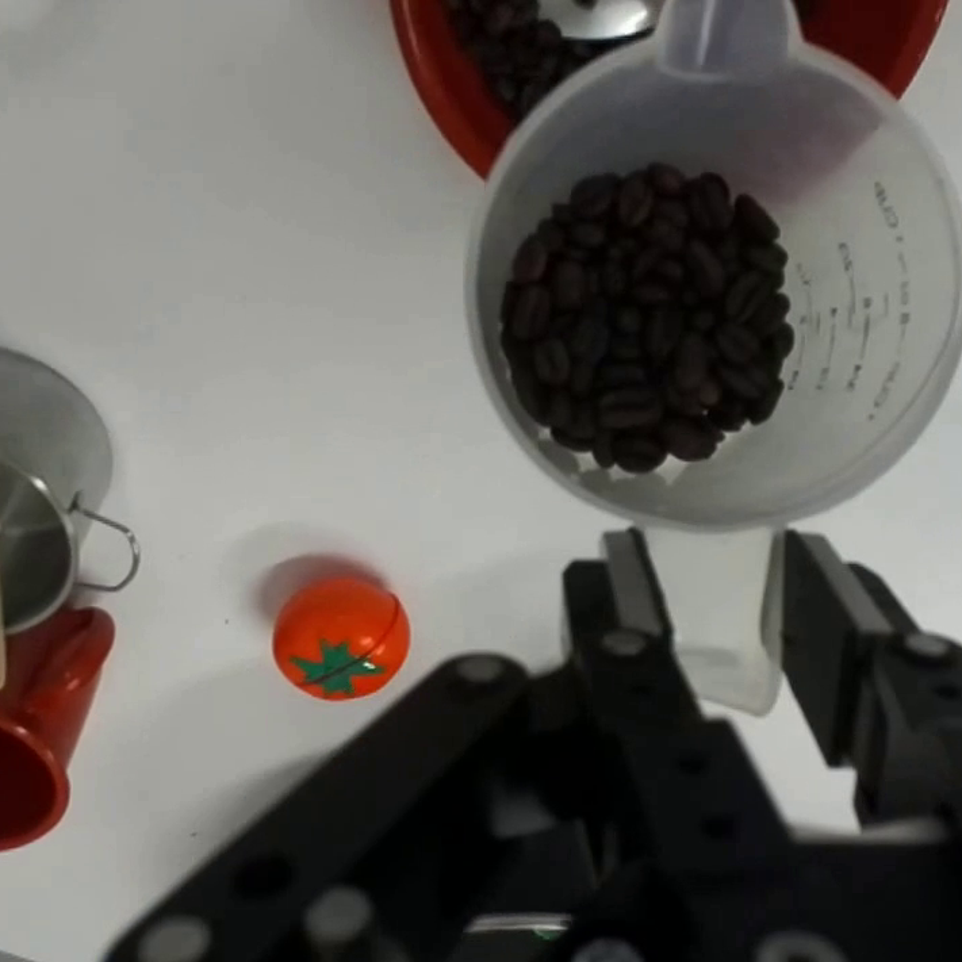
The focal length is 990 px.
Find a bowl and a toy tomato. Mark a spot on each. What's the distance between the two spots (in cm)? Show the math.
Bowl: at (443, 89), depth ≈ 28.6 cm
Toy tomato: at (340, 636), depth ≈ 43.7 cm
Offset in the image plane ≈ 18.9 cm
Depth offset = 43.7 - 28.6 = 15.1 cm
Straight-line distance = √(offset in the image plane² + depth offset²) = √(18.9² + 15.1²) = 24.2 cm
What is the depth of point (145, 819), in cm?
53.9
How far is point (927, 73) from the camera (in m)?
0.361
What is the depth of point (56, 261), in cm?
36.7
